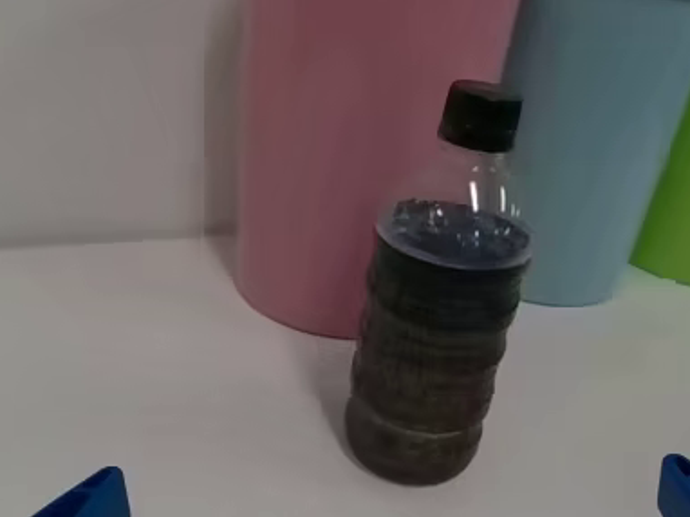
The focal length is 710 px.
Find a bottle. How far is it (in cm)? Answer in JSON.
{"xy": [443, 284], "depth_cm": 28.2}
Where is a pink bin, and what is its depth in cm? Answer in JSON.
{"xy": [347, 67], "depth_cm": 35.7}
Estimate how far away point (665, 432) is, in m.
0.40
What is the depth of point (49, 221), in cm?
48.4
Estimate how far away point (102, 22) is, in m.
0.44
